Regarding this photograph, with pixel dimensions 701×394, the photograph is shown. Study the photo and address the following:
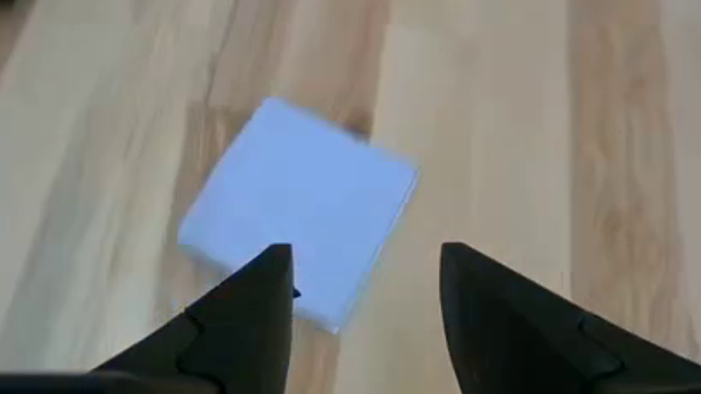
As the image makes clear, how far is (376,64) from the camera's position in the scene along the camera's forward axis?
0.261m

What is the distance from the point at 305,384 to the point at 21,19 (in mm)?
219

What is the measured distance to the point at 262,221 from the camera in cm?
22.5

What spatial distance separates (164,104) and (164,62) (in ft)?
0.074

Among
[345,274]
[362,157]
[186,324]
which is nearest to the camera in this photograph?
[186,324]

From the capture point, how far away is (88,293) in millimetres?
216

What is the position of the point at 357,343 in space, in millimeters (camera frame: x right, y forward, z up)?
(2, 215, -56)

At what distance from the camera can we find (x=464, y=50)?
0.266 metres

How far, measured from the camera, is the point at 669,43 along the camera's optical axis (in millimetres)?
274

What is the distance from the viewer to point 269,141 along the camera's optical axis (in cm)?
24.0

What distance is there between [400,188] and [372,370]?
0.242 feet

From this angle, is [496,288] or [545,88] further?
[545,88]

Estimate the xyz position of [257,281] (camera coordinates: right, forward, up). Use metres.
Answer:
(-0.014, 0.086, -0.013)

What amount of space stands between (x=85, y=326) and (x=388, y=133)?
14.7 cm

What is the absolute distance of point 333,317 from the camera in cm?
21.4

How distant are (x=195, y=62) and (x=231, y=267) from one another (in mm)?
102

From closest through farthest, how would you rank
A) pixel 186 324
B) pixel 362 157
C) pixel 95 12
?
pixel 186 324, pixel 362 157, pixel 95 12

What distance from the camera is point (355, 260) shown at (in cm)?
22.2

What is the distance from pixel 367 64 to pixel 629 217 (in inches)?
5.17

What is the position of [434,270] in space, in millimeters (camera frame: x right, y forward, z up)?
(33, 227, -29)

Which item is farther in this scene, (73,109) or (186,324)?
(73,109)

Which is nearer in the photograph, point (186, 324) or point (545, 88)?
point (186, 324)

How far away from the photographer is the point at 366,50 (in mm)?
263
